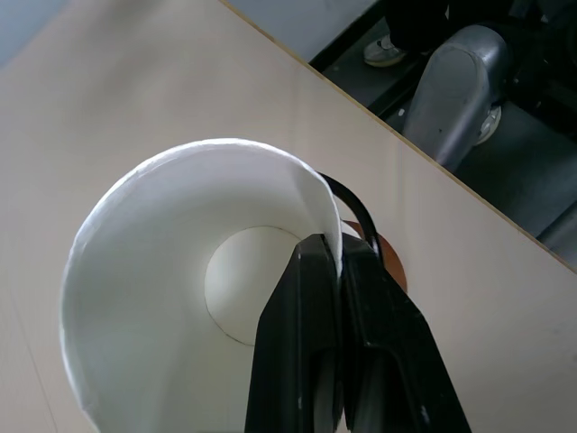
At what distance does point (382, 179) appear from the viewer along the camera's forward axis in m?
0.279

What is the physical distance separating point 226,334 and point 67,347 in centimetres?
7.3

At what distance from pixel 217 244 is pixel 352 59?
96.1 cm

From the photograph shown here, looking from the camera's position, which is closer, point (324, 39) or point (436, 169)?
point (436, 169)

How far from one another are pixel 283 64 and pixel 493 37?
23.3 cm

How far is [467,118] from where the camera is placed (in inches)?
14.84

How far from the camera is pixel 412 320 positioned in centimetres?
6.2

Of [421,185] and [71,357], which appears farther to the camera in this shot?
[421,185]

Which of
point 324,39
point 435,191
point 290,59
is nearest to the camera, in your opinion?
point 435,191

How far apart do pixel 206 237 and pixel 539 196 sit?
96.6 cm

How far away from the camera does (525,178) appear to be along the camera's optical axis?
2.834ft

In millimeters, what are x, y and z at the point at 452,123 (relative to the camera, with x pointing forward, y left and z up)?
(383, -177, 103)

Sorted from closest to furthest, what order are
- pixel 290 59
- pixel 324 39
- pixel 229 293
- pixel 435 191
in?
pixel 229 293 < pixel 435 191 < pixel 290 59 < pixel 324 39

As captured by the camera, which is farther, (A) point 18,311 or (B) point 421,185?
(A) point 18,311

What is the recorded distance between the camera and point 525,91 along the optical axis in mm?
380

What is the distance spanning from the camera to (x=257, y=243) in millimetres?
143

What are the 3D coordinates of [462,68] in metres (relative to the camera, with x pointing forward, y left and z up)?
(0.379, -0.187, 0.162)

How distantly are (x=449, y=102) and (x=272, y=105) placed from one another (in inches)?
7.74

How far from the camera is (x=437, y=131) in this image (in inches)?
15.53

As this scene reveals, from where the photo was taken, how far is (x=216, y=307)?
0.471 feet

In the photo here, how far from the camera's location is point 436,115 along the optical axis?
39.1 cm

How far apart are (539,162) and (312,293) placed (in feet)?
3.332

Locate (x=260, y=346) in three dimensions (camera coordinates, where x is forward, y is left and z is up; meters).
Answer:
(0.061, 0.005, -0.022)
